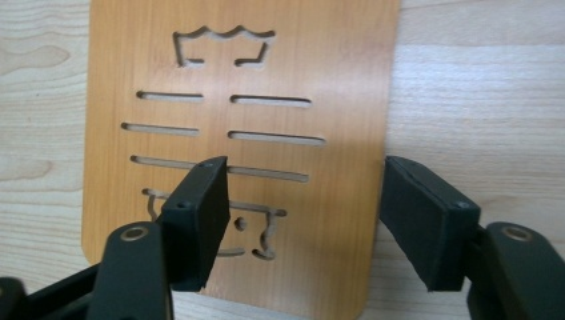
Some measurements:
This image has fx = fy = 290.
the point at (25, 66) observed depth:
15.5 cm
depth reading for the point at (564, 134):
9.9 cm
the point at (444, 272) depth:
6.9 cm
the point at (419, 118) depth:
11.0 cm
